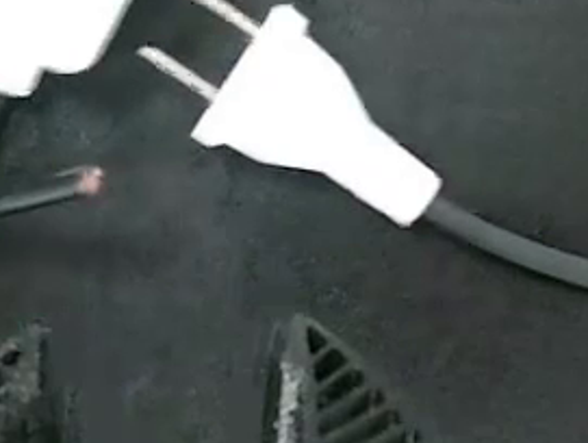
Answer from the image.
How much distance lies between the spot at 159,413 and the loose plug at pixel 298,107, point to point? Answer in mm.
57 millimeters
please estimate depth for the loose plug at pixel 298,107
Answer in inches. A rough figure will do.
6 inches
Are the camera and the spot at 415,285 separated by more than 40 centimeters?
no
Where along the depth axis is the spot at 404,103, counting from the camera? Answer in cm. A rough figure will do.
17 centimeters
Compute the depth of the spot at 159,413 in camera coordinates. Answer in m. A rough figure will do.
0.17 meters
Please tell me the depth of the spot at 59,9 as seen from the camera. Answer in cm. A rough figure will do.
15 centimeters
